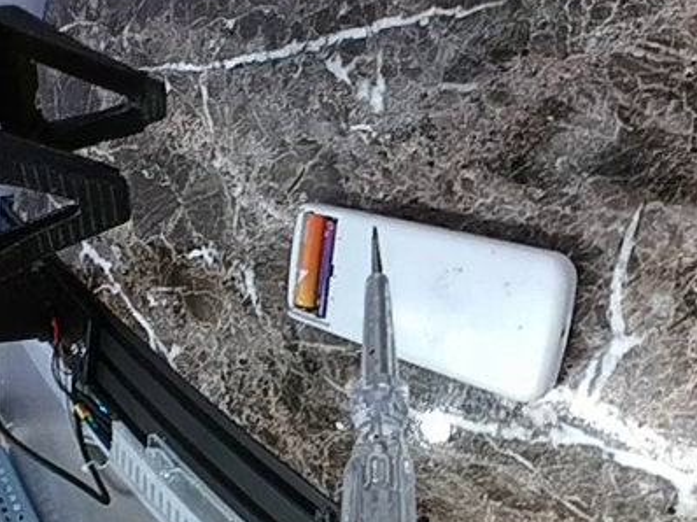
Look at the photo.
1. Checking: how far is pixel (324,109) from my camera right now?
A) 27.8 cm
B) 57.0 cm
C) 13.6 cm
A
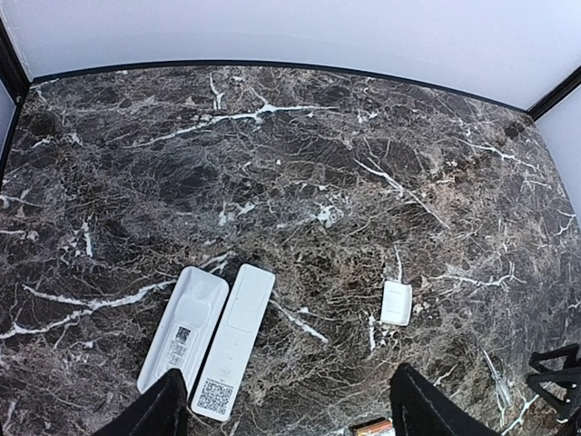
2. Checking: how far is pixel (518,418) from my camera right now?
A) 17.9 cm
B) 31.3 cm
B
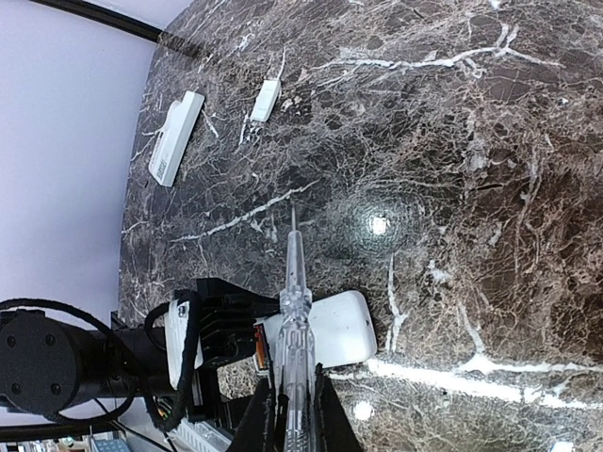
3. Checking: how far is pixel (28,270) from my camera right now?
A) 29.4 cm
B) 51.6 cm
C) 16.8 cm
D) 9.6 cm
B
